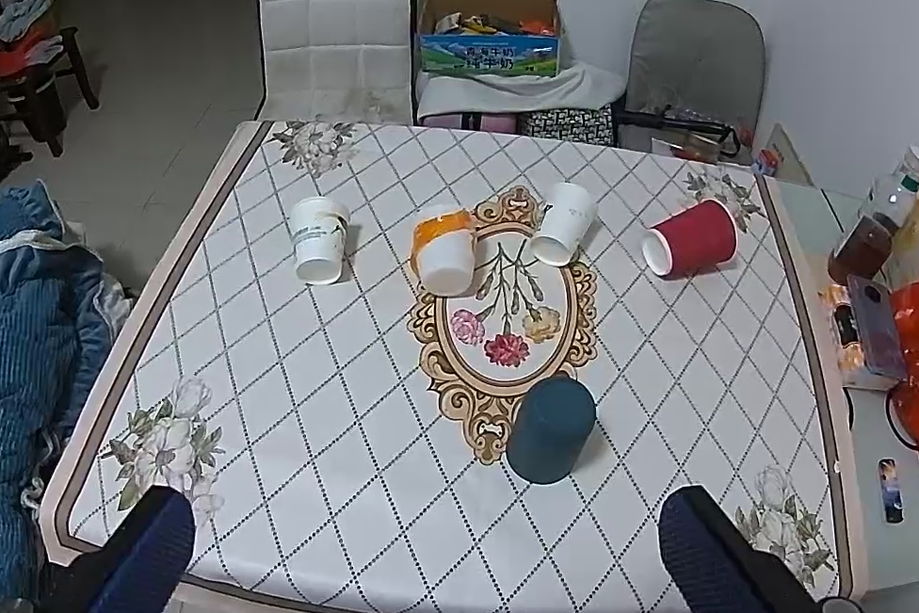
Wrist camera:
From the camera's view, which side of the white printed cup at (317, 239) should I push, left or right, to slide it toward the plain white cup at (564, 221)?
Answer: left
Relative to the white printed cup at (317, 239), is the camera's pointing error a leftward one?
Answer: no
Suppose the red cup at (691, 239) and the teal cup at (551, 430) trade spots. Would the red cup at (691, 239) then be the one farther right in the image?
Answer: no
